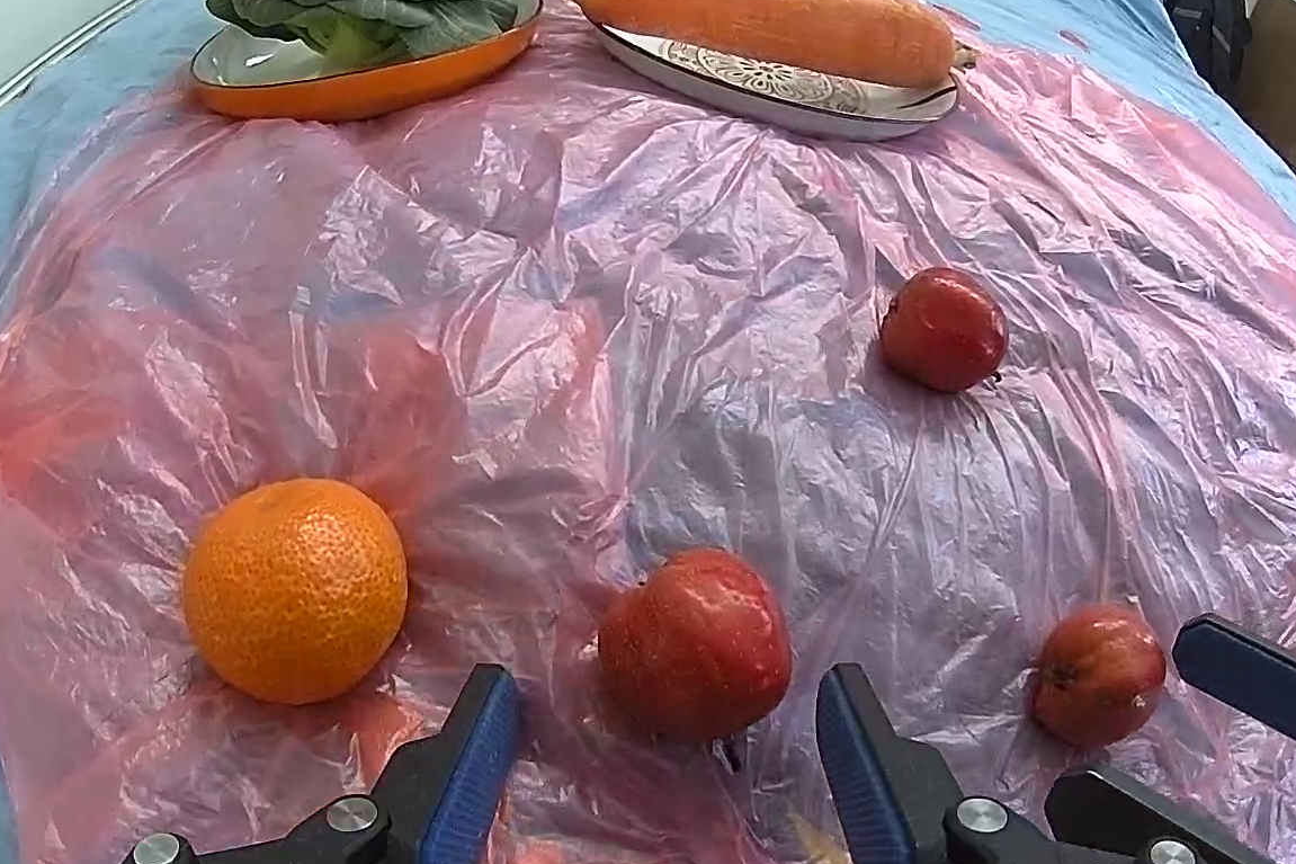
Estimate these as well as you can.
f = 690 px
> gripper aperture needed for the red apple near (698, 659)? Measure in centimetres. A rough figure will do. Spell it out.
three centimetres
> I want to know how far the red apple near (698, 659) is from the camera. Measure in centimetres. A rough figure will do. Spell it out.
eleven centimetres
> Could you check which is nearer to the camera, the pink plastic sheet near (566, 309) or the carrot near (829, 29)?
the pink plastic sheet
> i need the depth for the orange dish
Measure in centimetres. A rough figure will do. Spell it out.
twenty centimetres
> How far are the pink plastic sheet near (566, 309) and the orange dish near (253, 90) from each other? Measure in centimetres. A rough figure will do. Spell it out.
eighteen centimetres
